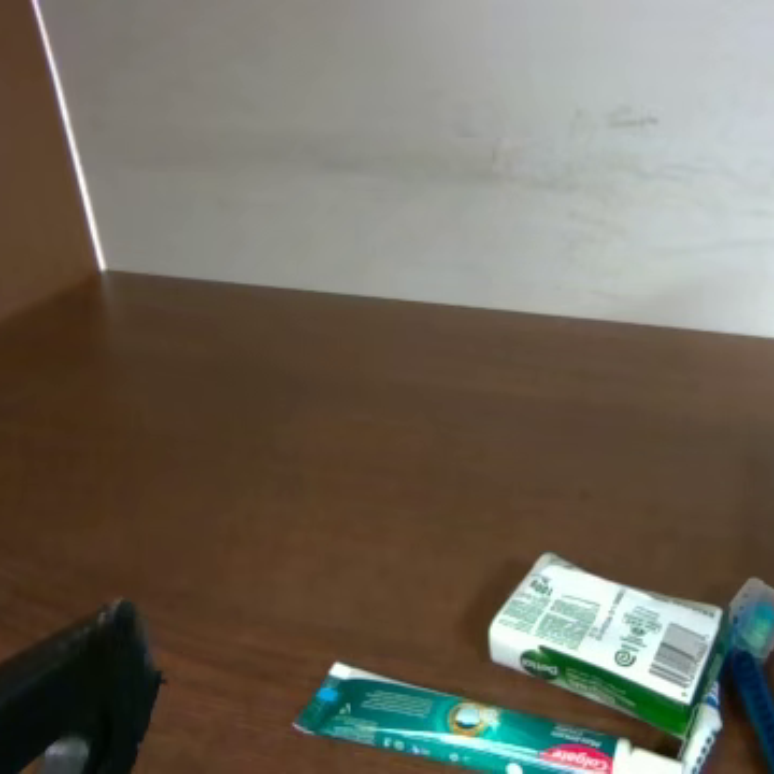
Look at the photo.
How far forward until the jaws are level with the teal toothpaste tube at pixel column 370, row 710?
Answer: Still 115 mm.
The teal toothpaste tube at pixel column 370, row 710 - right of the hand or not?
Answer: No
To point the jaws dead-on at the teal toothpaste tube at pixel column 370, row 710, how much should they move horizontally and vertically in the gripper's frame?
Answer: Go 47 mm to the left and 157 mm down.
